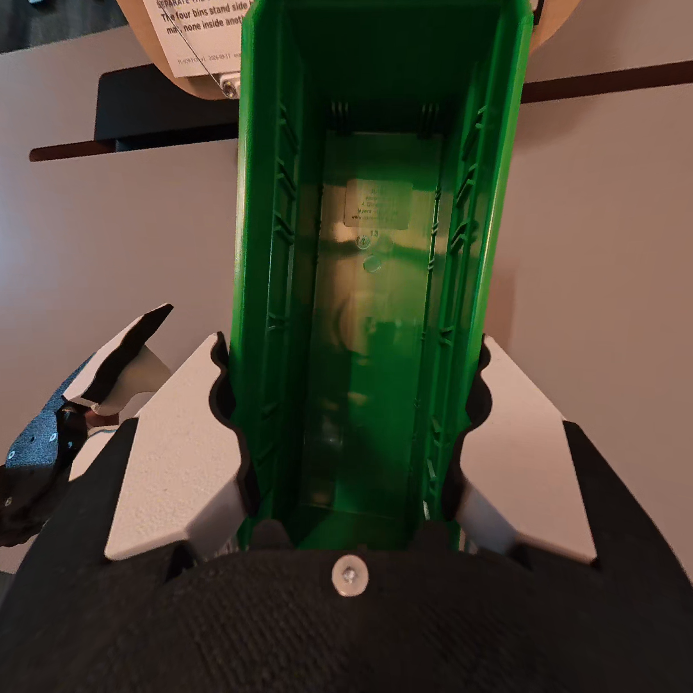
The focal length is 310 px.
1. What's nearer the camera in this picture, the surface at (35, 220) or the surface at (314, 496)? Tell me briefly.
The surface at (314, 496) is nearer.
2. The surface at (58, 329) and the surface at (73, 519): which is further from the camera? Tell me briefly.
The surface at (58, 329) lies farther out.
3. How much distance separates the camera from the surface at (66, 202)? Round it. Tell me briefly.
45 cm.
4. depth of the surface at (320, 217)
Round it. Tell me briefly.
Close to 20 cm.
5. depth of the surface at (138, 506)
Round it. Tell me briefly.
Estimated at 6 cm.
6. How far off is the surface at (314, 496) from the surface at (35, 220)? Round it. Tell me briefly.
Somewhere around 57 cm.
